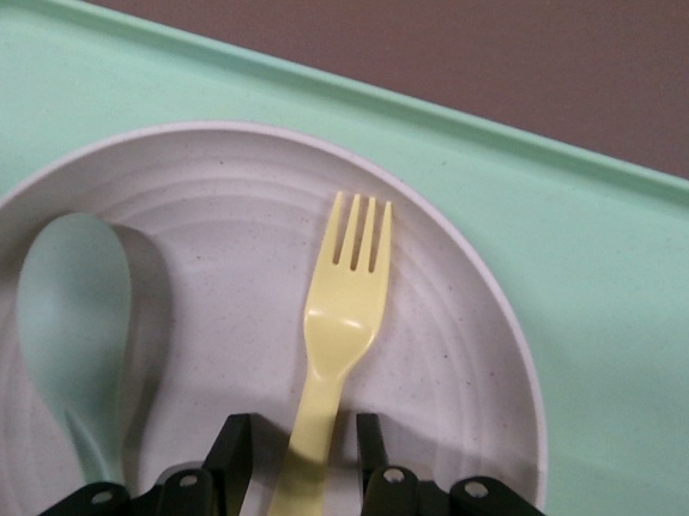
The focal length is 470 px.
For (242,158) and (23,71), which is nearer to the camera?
(242,158)

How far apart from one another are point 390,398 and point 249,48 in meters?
0.132

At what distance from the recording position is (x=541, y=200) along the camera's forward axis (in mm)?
158

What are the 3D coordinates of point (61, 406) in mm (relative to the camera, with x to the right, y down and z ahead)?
(-87, 46, 139)

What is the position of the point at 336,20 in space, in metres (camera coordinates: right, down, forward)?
(-0.003, -0.083, 0.163)

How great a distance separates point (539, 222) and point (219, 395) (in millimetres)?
124

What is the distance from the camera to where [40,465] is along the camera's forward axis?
155 mm

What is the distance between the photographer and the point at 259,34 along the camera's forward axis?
16.4cm

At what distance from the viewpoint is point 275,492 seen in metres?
0.148

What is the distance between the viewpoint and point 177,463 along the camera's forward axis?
0.517 ft

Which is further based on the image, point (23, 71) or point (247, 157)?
point (23, 71)

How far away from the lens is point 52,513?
0.100 m

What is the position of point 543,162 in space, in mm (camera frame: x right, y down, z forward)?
(67, -32, 158)

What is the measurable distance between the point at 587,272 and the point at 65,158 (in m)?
0.171

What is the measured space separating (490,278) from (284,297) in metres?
0.067

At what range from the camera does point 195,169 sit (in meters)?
0.149

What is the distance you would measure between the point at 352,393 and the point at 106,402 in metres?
0.079

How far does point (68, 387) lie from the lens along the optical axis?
13.7 cm

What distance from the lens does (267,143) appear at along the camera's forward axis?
0.138 metres

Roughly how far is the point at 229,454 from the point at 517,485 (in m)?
0.087

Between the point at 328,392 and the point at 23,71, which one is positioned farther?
the point at 23,71
